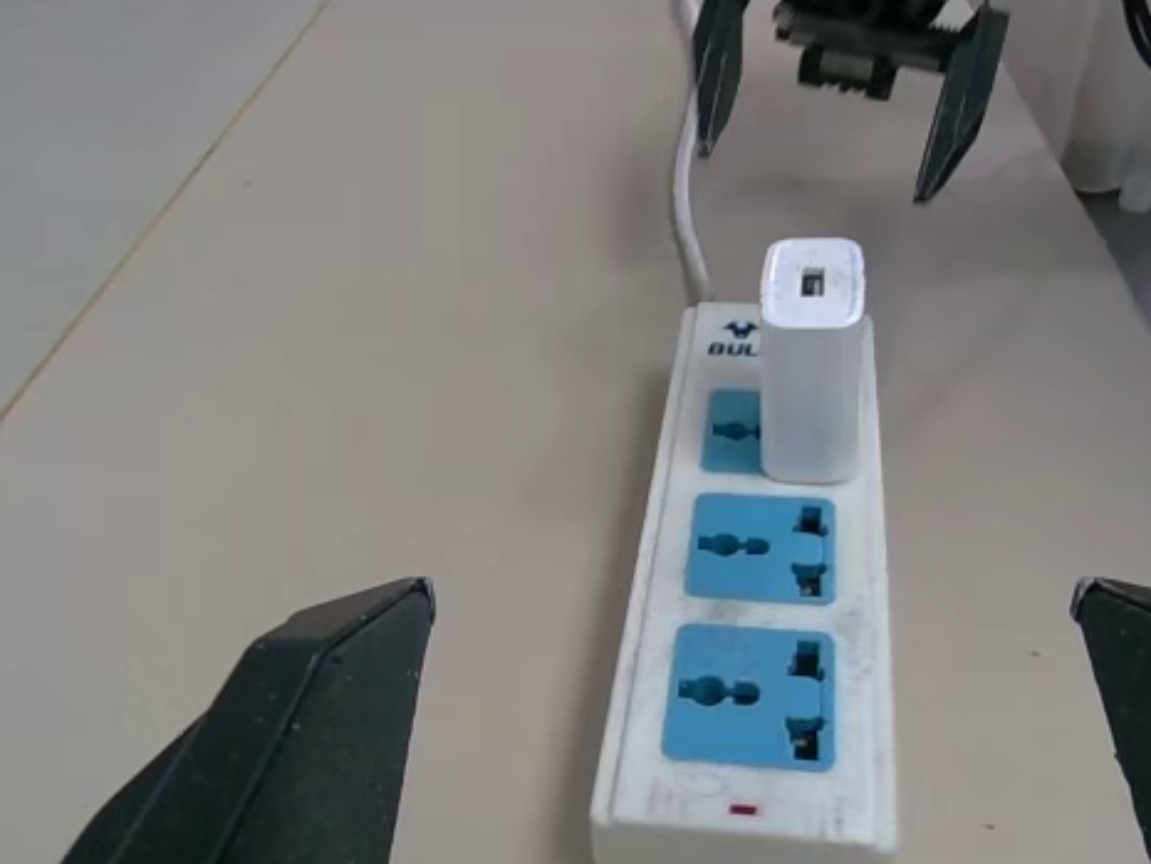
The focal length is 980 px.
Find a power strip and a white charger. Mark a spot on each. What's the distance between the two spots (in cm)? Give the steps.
Power strip: pixel (743, 795), depth ≈ 18.5 cm
White charger: pixel (815, 283), depth ≈ 22.7 cm
Offset in the image plane ≈ 11.1 cm
Depth offset = 22.7 - 18.5 = 4.2 cm
Distance = √(offset in the image plane² + depth offset²) = √(11.1² + 4.2²) = 11.9 cm
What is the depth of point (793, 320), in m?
0.214
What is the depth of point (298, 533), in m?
0.277
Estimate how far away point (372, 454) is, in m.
0.301
